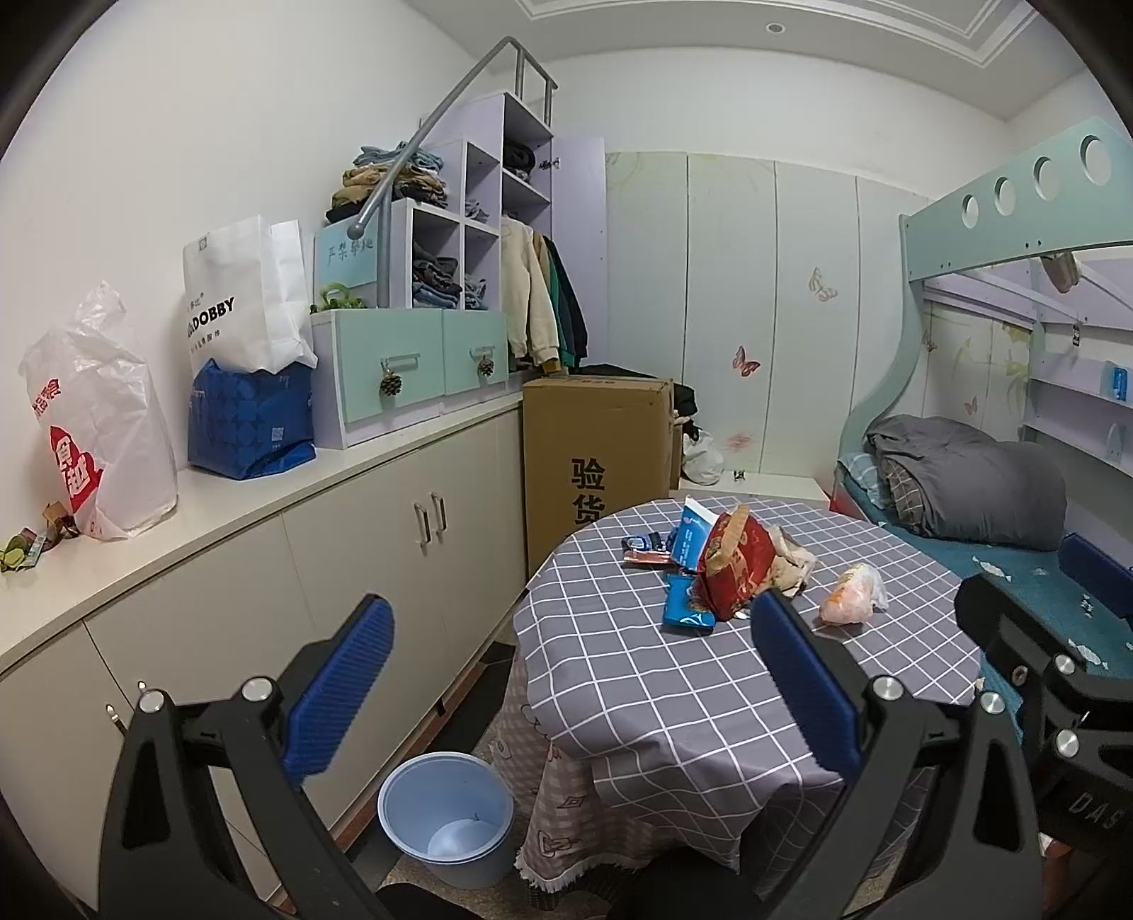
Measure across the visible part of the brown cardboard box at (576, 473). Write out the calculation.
True size ≈ 46.5 cm
Edge pixels: (525, 475), (671, 471)
Size in the image = sqrt((671 - 525)^2 + (475 - 471)^2) = 146 px
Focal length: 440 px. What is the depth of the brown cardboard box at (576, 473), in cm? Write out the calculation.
Depth = focal length * true size / size in the image = 440 * 46.5 / 146 = 140.1 cm
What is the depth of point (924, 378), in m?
1.463
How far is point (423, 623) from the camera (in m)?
0.968
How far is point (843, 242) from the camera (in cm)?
143.4
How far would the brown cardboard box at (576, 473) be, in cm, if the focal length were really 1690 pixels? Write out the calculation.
Depth = focal length * true size / size in the image = 1690 * 46.5 / 146 = 538.3 cm
